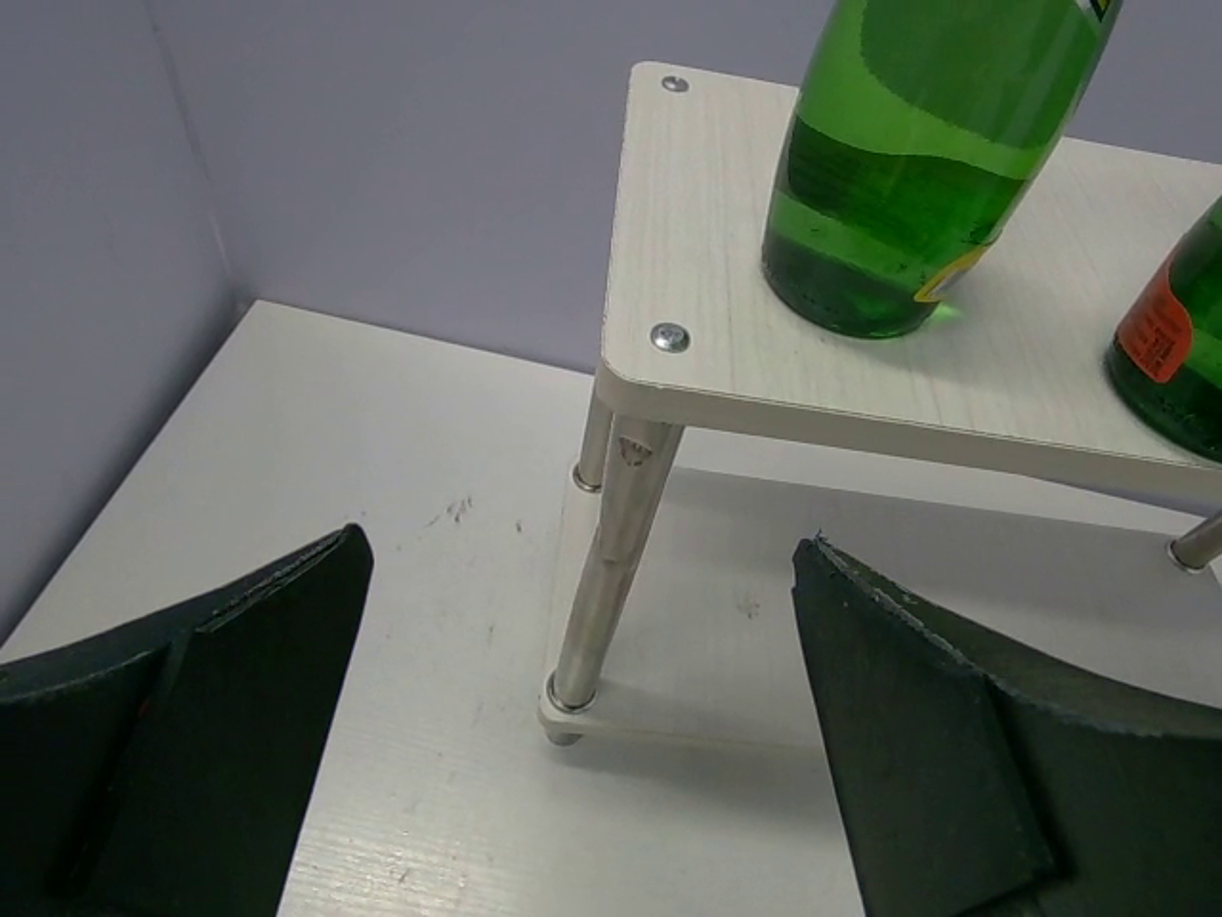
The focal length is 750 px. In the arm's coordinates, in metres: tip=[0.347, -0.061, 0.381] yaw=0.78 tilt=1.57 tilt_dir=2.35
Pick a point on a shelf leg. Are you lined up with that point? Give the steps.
Shelf leg: pixel (642, 444)
Going straight down, the gripper lands at: (492, 893)
Offset right in the image: about 0.025 m
Offset up in the image: about 0.079 m
Image right, in the arm's axes = (cos(yaw), sin(yaw)) = (cos(0.78), sin(0.78)) = (0.711, 0.703)
Image up, in the arm's axes = (-sin(yaw), cos(yaw)) = (-0.703, 0.711)
Move = offset right * image right + offset up * image up = 0.025 * (0.711, 0.703) + 0.079 * (-0.703, 0.711) = (-0.038, 0.074) m
New position = tip + move = (0.347, -0.061) + (-0.038, 0.074) = (0.309, 0.013) m
Length of the move = sqrt((-0.038)^2 + 0.074^2) = 0.083 m
Lined up (within 0.02 m)? 0.083 >= 0.02, so no
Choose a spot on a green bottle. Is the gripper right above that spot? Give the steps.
Green bottle: pixel (936, 104)
Going straight down, the gripper lands at: (492, 893)
Offset right in the image: about 0.073 m
Offset up in the image: about 0.097 m
Image right, in the arm's axes = (cos(yaw), sin(yaw)) = (cos(0.78), sin(0.78)) = (0.711, 0.703)
Image up, in the arm's axes = (-sin(yaw), cos(yaw)) = (-0.703, 0.711)
Move = offset right * image right + offset up * image up = 0.073 * (0.711, 0.703) + 0.097 * (-0.703, 0.711) = (-0.016, 0.120) m
New position = tip + move = (0.347, -0.061) + (-0.016, 0.120) = (0.331, 0.059) m
Length of the move = sqrt((-0.016)^2 + 0.120^2) = 0.121 m
Lined up (within 0.02 m)? 0.121 >= 0.02, so no
